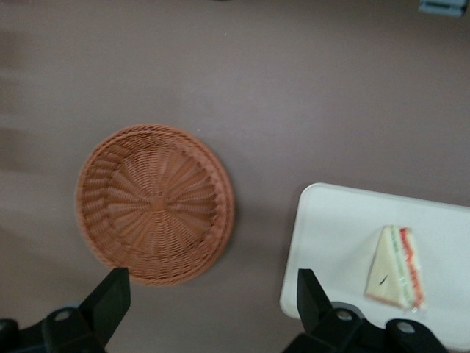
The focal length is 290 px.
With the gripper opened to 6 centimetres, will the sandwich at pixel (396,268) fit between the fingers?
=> No
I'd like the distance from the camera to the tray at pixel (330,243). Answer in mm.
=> 541 millimetres
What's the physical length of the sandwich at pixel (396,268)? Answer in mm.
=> 144 millimetres
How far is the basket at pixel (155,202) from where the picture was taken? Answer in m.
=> 0.550 metres
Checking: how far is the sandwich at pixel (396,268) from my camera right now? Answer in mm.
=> 533 millimetres
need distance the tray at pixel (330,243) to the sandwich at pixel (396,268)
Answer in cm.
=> 13.1 centimetres
